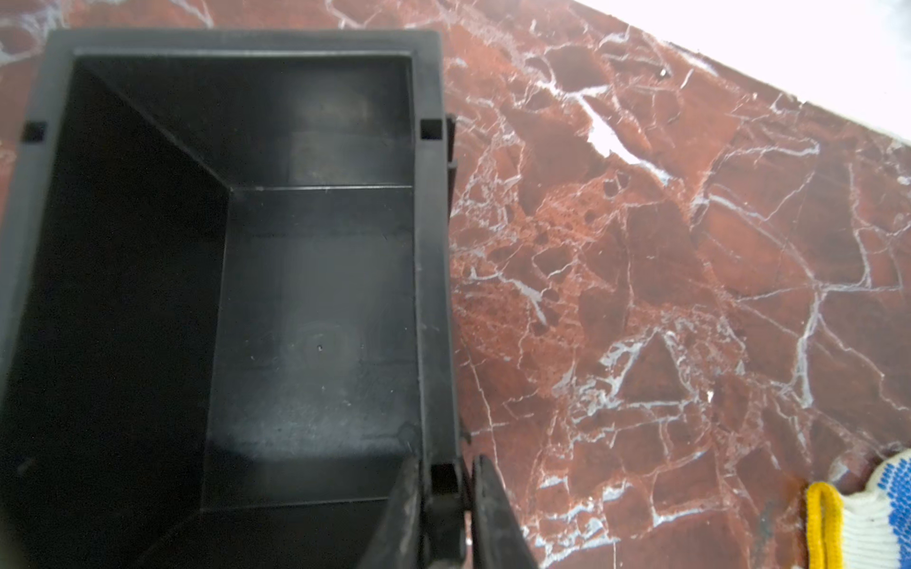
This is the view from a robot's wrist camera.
Input: lateral delta fingertips to the bin at pixel (427, 247)
I need it in mm. No need to be exact.
Output: Left 3 millimetres.
Input: What is the projected distance from the fingertips to the bin at pixel (427, 247) along the approach direction, in mm? No need to be exact.
Output: 22 millimetres.
Input: From the wrist camera's point of view, how high or low is the bin at pixel (427, 247) relative to the gripper's aim, in mm? No need to be exact.
Output: Up 57 millimetres.
